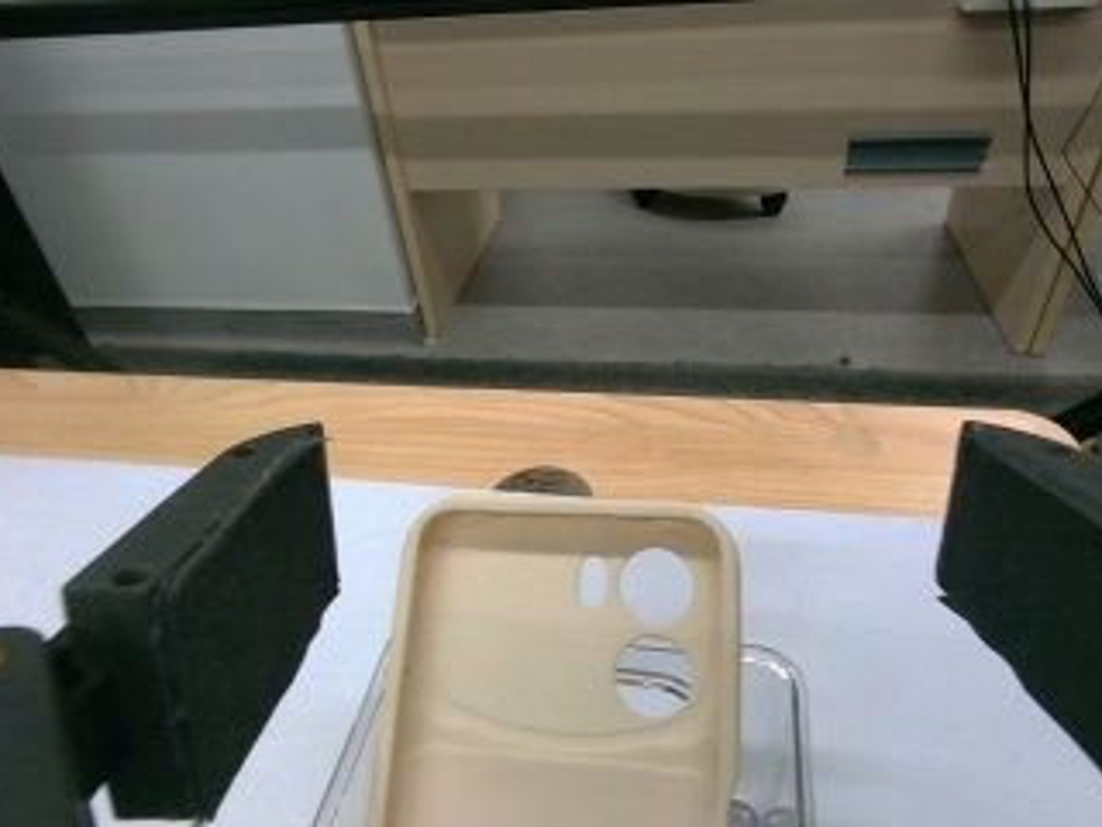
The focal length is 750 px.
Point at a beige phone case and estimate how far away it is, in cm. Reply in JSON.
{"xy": [518, 749], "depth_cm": 17.1}
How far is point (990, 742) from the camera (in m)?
0.223
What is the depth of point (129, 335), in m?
1.684
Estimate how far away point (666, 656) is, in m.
0.178
